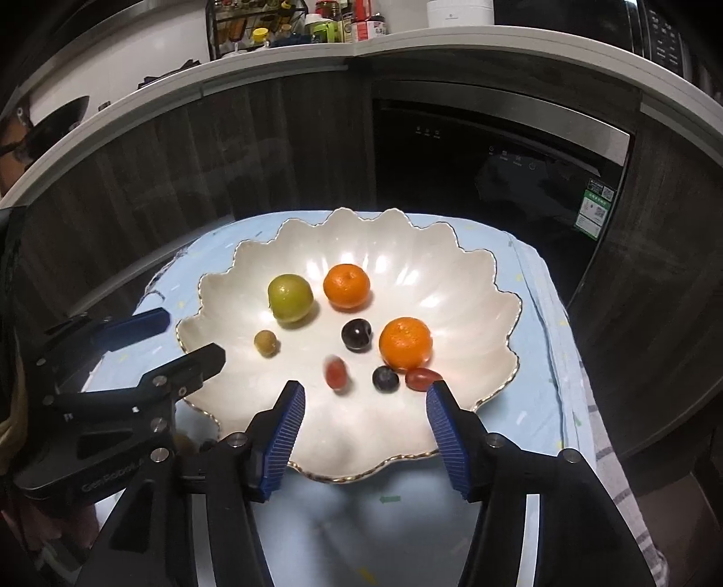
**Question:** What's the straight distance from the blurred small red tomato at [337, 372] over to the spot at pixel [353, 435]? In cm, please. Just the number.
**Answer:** 5

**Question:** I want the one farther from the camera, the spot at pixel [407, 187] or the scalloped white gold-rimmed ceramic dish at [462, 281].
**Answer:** spot at pixel [407, 187]

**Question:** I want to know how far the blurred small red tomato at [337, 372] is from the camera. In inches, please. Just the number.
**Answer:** 8

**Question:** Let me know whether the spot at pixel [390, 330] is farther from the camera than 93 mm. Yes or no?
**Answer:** Yes.

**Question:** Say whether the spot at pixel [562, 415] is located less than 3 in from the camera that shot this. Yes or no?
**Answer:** No.

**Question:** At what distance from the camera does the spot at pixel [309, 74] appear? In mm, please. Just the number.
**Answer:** 467

